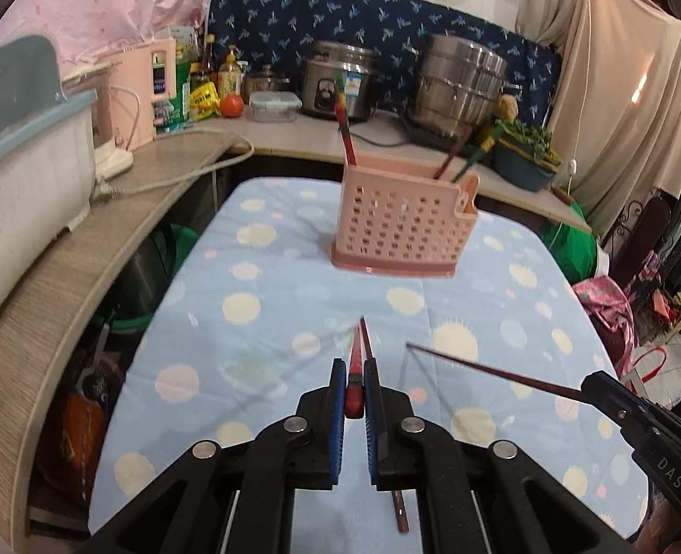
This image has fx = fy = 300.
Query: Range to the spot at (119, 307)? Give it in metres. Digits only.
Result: 0.45
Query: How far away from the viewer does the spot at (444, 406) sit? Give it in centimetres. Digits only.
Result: 27
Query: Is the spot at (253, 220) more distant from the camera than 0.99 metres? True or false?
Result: False.
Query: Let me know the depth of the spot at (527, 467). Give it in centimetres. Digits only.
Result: 5
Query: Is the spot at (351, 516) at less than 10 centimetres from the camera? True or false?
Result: False.
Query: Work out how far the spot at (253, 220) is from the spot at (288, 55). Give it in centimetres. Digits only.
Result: 92
